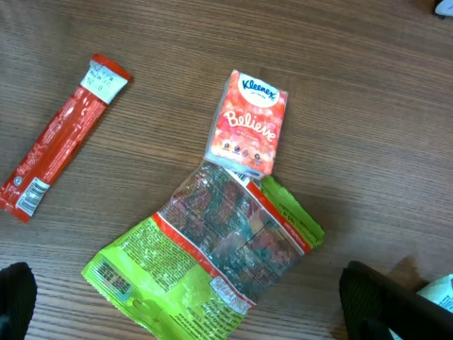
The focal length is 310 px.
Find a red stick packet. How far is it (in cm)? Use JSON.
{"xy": [20, 194], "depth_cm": 25.0}
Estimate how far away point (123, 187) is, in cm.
26.8
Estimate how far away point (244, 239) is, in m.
0.261
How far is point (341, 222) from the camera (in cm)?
29.7
